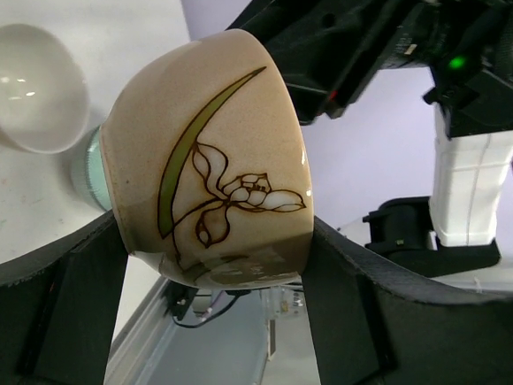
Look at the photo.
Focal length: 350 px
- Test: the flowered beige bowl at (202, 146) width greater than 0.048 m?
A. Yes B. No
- A
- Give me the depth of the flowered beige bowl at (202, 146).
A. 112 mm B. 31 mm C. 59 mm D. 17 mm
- A
